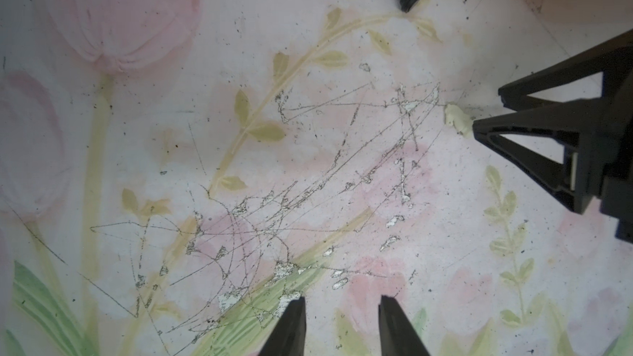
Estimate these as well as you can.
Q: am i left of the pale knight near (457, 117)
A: Yes
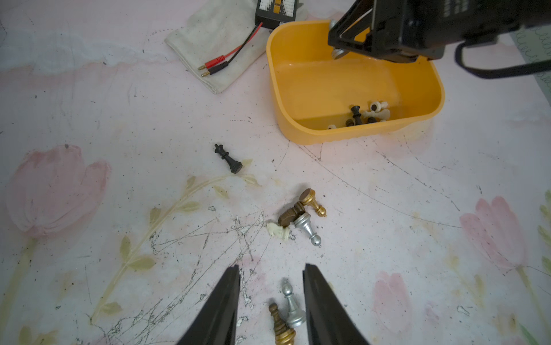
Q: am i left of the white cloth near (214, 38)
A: No
